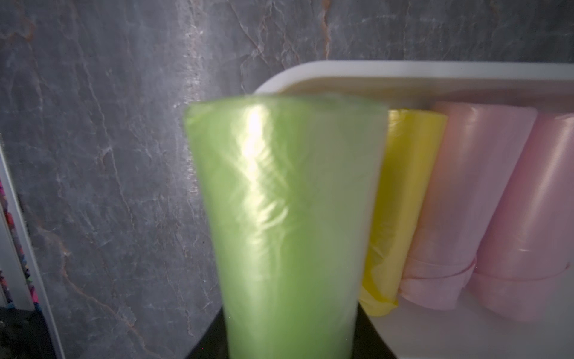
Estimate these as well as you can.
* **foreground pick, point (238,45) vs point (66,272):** point (238,45)
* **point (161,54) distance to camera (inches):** 5.6
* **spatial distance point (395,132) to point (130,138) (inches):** 7.4
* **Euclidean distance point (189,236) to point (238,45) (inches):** 6.1
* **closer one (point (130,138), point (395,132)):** point (395,132)
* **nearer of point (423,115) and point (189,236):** point (423,115)
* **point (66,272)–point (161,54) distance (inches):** 8.9
